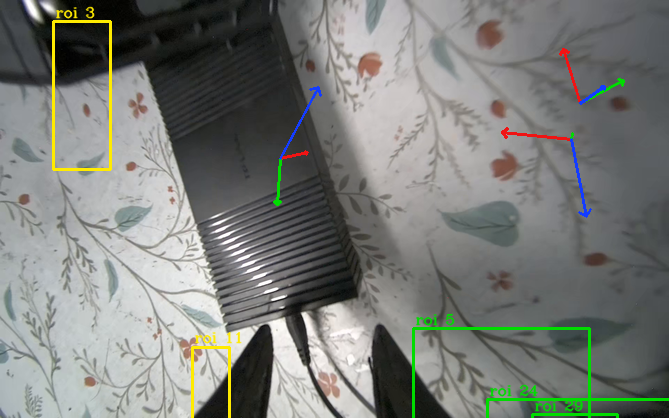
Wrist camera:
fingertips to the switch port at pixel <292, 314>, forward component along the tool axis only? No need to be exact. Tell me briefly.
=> Close to 1 cm.
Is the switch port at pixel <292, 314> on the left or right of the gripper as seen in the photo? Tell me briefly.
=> Should be left.
